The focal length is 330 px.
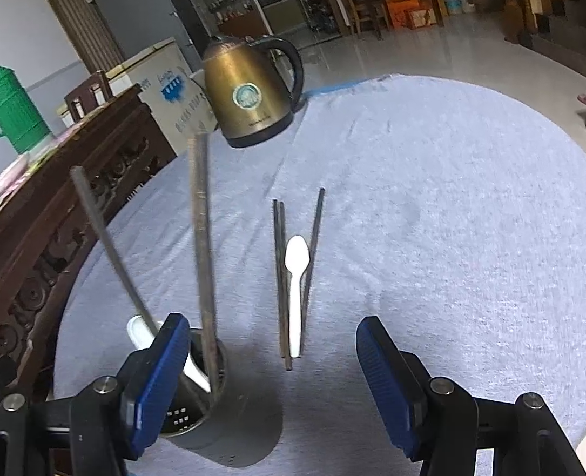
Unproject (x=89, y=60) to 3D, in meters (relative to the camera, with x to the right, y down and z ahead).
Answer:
(-1.573, -1.404, 1.971)

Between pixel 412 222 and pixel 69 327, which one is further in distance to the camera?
pixel 69 327

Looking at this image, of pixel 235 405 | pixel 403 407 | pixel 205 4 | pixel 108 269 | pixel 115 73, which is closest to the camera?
pixel 403 407

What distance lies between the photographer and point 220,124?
2.124 feet

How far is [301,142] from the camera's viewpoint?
1.907 feet

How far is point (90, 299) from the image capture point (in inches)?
18.60

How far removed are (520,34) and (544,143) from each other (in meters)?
2.91

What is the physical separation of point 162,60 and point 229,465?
2.32m

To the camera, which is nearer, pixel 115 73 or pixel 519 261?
pixel 519 261

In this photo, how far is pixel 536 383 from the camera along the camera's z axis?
0.608 ft

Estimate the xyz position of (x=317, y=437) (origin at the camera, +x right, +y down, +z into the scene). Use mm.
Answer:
(21, 156, 225)

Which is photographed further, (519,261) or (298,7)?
(298,7)

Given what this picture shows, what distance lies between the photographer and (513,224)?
29.6 cm

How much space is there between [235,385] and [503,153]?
0.42 metres

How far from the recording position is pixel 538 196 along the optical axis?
0.30 metres

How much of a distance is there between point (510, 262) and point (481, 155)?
185mm

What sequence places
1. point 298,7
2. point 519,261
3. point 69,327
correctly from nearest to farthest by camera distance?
point 519,261
point 69,327
point 298,7

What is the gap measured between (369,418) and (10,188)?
775mm

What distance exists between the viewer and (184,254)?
463mm

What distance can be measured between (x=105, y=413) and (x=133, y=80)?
6.111 feet

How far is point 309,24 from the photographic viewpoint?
4209 mm

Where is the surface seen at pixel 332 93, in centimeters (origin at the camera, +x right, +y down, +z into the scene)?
(9.6, -33.3, 71.2)

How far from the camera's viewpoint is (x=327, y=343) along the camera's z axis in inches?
11.32
